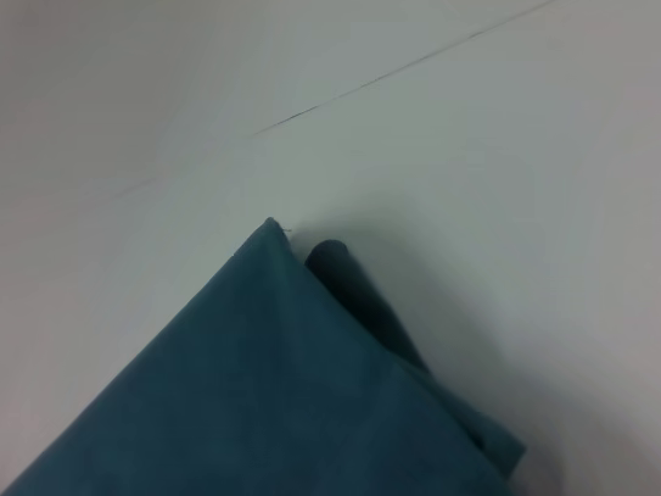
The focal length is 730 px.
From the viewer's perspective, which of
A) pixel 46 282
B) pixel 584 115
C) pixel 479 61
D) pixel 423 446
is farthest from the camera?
pixel 46 282

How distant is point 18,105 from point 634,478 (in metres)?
0.636

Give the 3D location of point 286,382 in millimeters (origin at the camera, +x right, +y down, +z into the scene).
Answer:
(-18, 55, 303)

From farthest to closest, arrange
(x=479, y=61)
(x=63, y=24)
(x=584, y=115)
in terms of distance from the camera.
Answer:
1. (x=63, y=24)
2. (x=479, y=61)
3. (x=584, y=115)

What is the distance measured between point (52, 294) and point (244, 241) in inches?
7.35

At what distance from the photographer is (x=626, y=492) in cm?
22.6

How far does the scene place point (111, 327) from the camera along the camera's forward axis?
1.385ft

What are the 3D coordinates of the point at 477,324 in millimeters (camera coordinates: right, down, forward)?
(56, 29, 281)

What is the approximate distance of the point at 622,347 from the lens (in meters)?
0.247

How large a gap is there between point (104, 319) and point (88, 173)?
0.150 m

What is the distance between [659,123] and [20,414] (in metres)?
0.369

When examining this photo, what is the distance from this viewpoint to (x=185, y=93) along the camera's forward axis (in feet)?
1.675

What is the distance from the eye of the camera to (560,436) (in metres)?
0.244

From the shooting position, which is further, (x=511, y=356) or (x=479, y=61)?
(x=479, y=61)

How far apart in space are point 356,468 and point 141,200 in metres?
0.267

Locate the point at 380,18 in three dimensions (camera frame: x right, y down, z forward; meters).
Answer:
(0.028, -0.129, 0.416)

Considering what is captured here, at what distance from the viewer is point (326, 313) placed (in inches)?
12.09

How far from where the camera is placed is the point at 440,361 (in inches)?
11.16

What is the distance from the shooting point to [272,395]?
30.3 centimetres

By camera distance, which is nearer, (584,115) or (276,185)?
(584,115)

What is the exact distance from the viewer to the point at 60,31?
0.725 m
